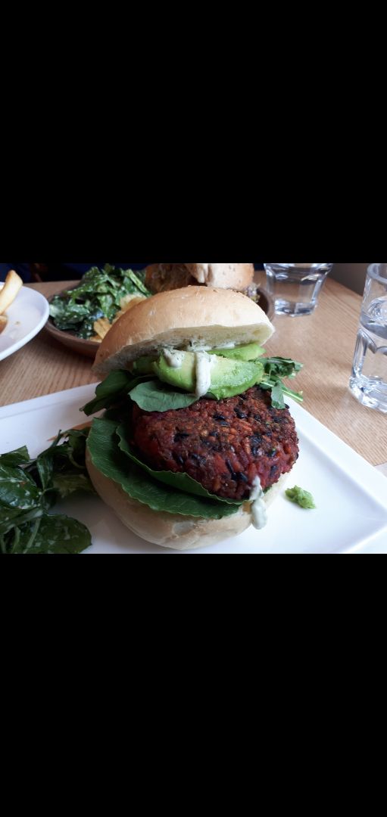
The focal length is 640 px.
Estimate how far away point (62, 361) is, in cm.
53.6
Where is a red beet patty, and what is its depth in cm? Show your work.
Location: (221, 442)
Opposite edges: (132, 437), (296, 445)
Apparent size = √((296 − 132)² + (445 − 437)²) = 164 px
Real size ≈ 8.4 cm
Distance = focal length × real size ÷ apparent size = 640 × 8.4 ÷ 164 = 32.8 cm
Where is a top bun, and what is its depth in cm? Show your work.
Location: (182, 324)
Opposite edges: (101, 343), (262, 309)
Apparent size = √((262 − 101)² + (343 − 309)²) = 165 px
Real size ≈ 9.4 cm
Distance = focal length × real size ÷ apparent size = 640 × 9.4 ÷ 165 = 36.5 cm
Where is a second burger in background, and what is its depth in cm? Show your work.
Location: (199, 276)
Opposite edges: (145, 277), (253, 275)
Apparent size = √((253 − 145)² + (277 − 275)²) = 108 px
Real size ≈ 9.6 cm
Distance = focal length × real size ÷ apparent size = 640 × 9.6 ÷ 108 = 56.9 cm
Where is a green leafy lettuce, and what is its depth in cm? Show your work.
Location: (143, 479)
Opposite edges: (88, 440), (228, 516)
Apparent size = √((228 − 88)² + (516 − 440)²) = 159 px
Real size ≈ 8.3 cm
Distance = focal length × real size ÷ apparent size = 640 × 8.3 ÷ 159 = 33.4 cm
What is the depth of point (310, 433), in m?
0.42
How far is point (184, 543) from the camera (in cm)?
33.5
